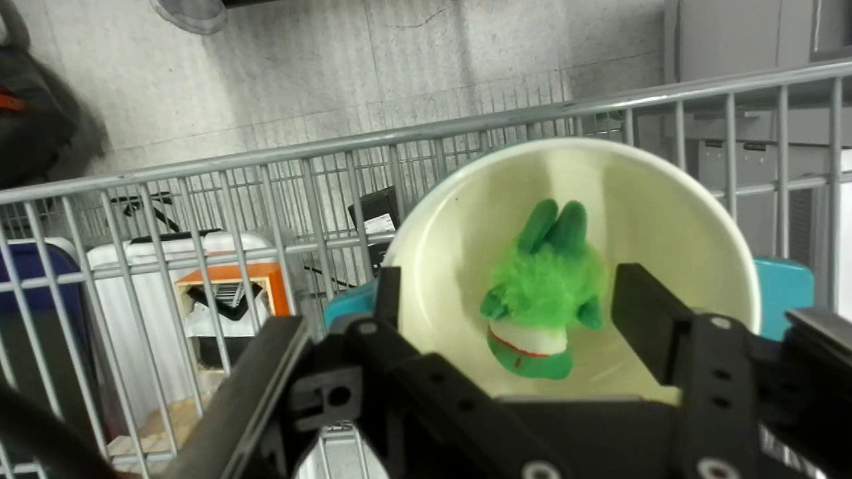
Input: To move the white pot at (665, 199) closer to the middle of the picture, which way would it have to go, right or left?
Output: left
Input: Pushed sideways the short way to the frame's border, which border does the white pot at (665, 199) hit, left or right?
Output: right
